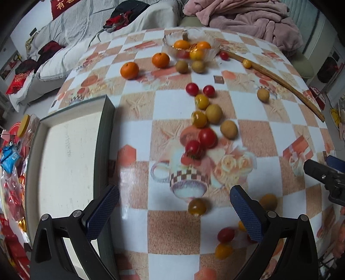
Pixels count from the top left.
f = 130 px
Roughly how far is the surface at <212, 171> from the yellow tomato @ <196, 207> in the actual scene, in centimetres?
approx. 5.3 cm

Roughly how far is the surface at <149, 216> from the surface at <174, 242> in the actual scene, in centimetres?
approx. 4.7 cm

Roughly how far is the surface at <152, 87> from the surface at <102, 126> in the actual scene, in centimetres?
approx. 11.8 cm

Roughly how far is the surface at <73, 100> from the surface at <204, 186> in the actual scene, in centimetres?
approx. 33.6 cm

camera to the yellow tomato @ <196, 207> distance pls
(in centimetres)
approx. 13.5 cm

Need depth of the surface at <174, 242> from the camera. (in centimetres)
approx. 13.5 cm

